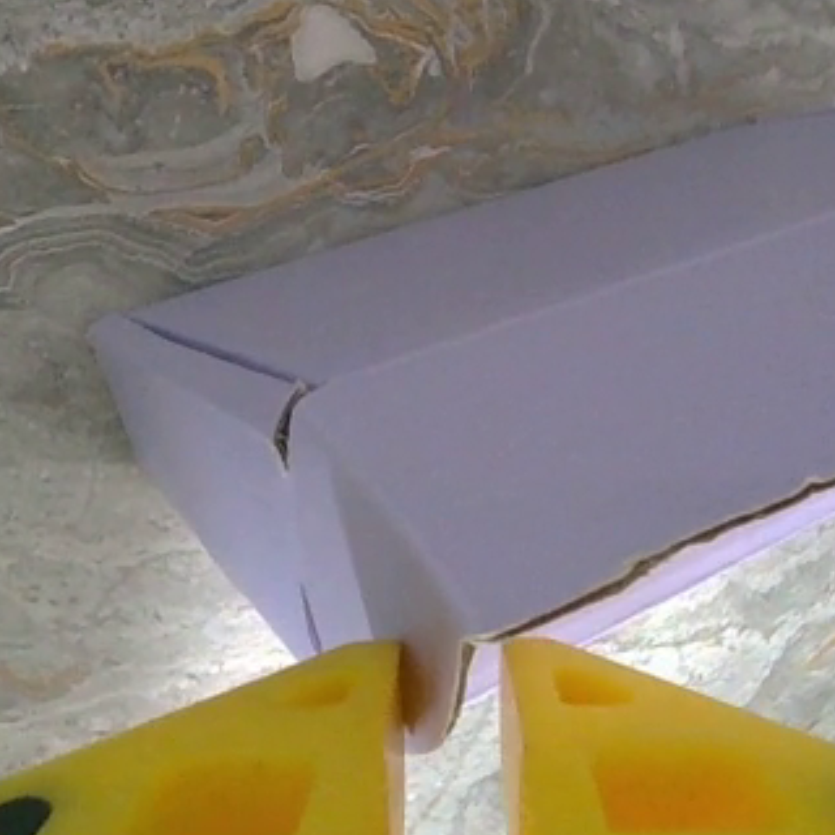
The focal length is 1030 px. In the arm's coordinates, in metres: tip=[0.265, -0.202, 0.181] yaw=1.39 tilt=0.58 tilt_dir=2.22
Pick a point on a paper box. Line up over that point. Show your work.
Paper box: at (520, 413)
Going straight down, the gripper lands at: (452, 697)
Gap right in the picture: about 0.015 m
Gap up in the picture: about 0.023 m
Picture right, in the arm's axes = (cos(yaw), sin(yaw)) = (cos(1.39), sin(1.39)) = (0.180, 0.984)
Picture up, in the arm's axes = (-sin(yaw), cos(yaw)) = (-0.984, 0.180)
Move = gap right * picture right + gap up * picture up = 0.015 * (0.180, 0.984) + 0.023 * (-0.984, 0.180) = (-0.020, 0.019) m
Target = tip + move = (0.265, -0.202) + (-0.020, 0.019) = (0.245, -0.183) m
Distance to move = sqrt((-0.020)^2 + 0.019^2) = 0.028 m
Lined up before the move (within 0.02 m)? 0.028 >= 0.02, so no
